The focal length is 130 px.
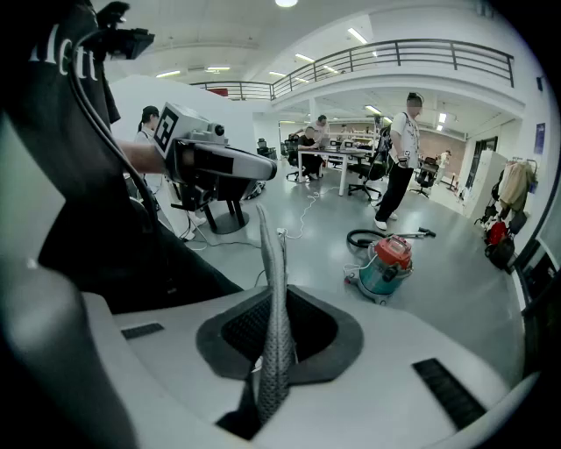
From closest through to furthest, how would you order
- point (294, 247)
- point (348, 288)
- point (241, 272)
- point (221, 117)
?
1. point (348, 288)
2. point (241, 272)
3. point (294, 247)
4. point (221, 117)

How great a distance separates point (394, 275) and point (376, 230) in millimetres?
1063

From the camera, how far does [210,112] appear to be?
8.842ft

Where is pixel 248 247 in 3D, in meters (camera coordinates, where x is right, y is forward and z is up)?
(-0.350, 1.385, -0.297)

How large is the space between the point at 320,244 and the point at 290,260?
1.221ft

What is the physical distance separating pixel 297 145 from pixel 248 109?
7.285 ft

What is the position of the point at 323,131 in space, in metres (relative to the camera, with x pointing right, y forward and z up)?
(0.901, 2.468, 1.916)

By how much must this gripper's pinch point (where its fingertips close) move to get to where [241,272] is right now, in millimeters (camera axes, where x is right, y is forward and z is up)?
(-352, 1022, -420)

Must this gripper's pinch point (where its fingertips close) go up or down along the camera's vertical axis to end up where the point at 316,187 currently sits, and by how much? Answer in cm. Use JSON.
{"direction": "up", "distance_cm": 76.0}

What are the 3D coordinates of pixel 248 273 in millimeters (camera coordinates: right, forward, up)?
(-291, 1119, -474)

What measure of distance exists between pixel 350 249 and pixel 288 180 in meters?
2.465

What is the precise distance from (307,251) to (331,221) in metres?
0.628

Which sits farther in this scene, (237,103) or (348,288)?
(237,103)

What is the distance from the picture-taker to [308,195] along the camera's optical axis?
93.64 inches

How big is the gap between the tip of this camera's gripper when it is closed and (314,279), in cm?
105.3

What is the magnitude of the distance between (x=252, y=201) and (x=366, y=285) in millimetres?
2108

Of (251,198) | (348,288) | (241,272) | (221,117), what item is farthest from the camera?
(221,117)

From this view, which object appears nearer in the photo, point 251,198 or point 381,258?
point 381,258

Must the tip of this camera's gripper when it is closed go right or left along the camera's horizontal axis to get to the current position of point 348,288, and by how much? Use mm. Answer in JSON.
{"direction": "right", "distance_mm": 537}

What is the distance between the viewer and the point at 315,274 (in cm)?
106.5

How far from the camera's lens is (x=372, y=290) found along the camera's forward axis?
0.743m

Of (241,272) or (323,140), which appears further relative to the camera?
(323,140)

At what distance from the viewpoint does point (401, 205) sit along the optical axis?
1906mm

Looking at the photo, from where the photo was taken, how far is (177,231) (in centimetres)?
157.3

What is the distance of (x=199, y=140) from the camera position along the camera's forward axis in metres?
0.150

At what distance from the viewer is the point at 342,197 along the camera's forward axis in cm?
225.0

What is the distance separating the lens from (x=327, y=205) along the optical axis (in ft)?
6.659
